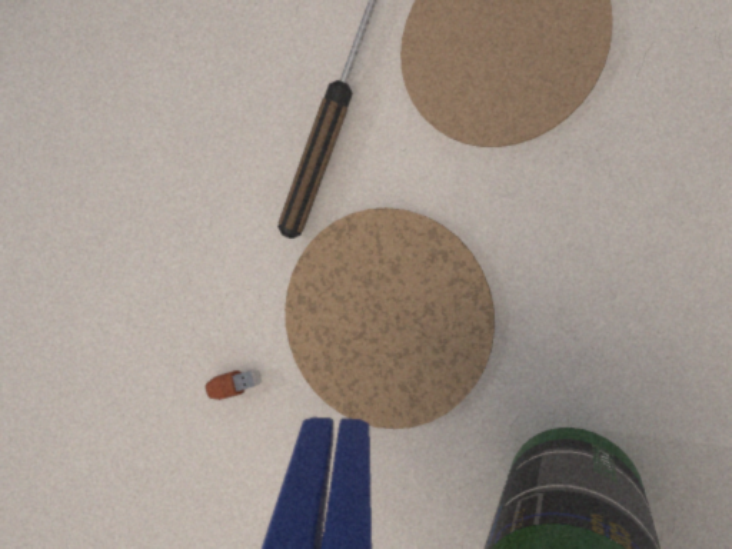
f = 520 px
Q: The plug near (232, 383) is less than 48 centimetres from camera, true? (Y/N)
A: Y
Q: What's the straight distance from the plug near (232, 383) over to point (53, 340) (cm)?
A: Around 14.5 centimetres, point to point.
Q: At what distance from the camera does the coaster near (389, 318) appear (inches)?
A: Approximately 9.5 inches.
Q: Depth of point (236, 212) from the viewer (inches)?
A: Point (236, 212) sits about 10.8 inches away.
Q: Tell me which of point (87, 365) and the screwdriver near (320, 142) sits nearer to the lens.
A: The screwdriver near (320, 142) is closer.
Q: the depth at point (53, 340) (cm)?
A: Its depth is about 33.1 centimetres.
